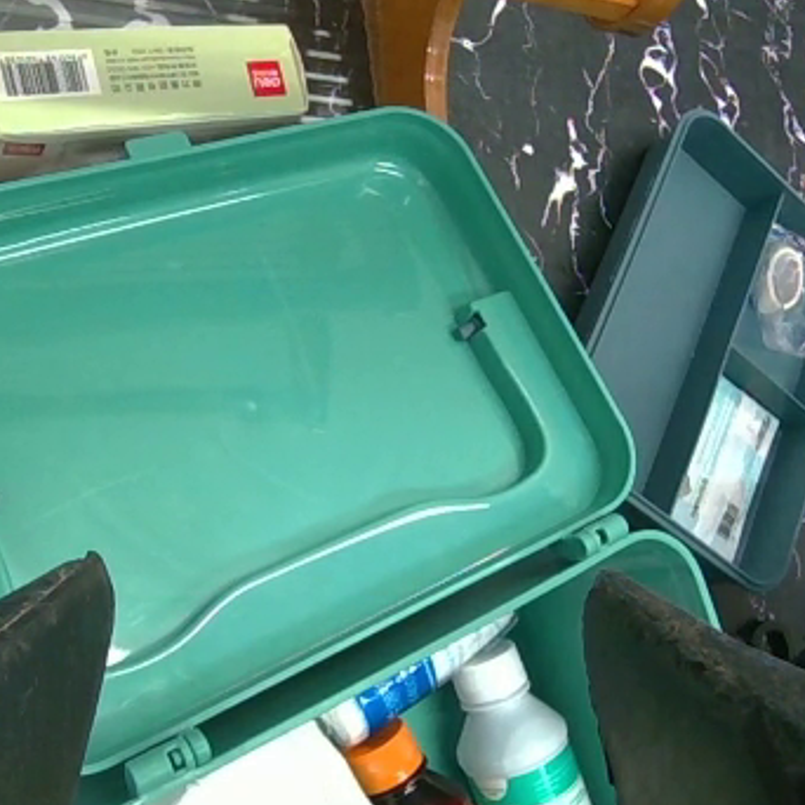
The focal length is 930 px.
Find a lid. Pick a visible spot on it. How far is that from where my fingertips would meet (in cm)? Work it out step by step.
Where the fingertips would meet: pixel (341, 587), depth ≈ 14.9 cm
Lid: pixel (205, 370), depth ≈ 28.2 cm
Forward = object depth − fingertip depth = 28.2 − 14.9 = 13.3 cm
Right of the fingertips ≈ -4.3 cm
Down from the fingertips ≈ -4.9 cm
Total distance = √(forward² + right² + down²) = √(13.3² + (-4.3)² + (-4.9)²) = 14.8 cm
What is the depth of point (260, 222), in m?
0.305
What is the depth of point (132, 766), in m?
0.212
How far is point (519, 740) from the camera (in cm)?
35.9
